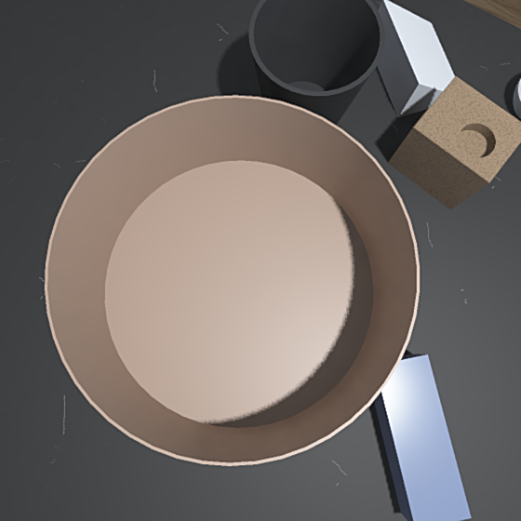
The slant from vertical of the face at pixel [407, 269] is 1 degree.
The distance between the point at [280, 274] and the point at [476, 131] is 176 mm.
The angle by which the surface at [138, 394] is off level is 89 degrees.
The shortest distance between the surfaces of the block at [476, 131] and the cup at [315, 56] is 45 mm.
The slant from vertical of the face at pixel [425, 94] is 0 degrees.
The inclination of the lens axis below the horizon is 79 degrees.
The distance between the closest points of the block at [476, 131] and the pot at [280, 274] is 54 mm.
